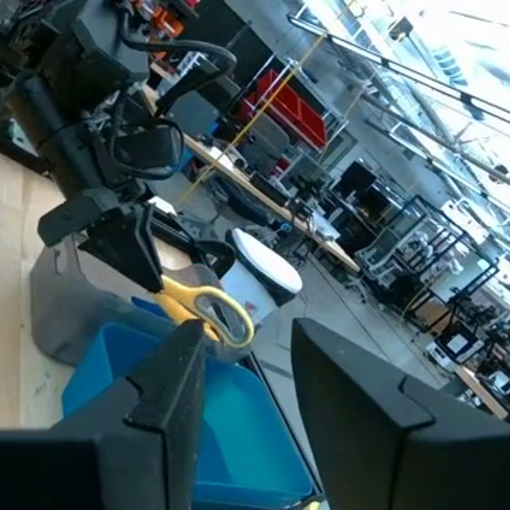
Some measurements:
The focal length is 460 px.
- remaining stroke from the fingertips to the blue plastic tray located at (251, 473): 21.2 centimeters.
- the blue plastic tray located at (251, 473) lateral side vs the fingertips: Right.
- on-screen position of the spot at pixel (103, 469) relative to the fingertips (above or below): Below.
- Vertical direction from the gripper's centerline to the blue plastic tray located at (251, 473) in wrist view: Down.
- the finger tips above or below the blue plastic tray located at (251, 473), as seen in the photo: Above.
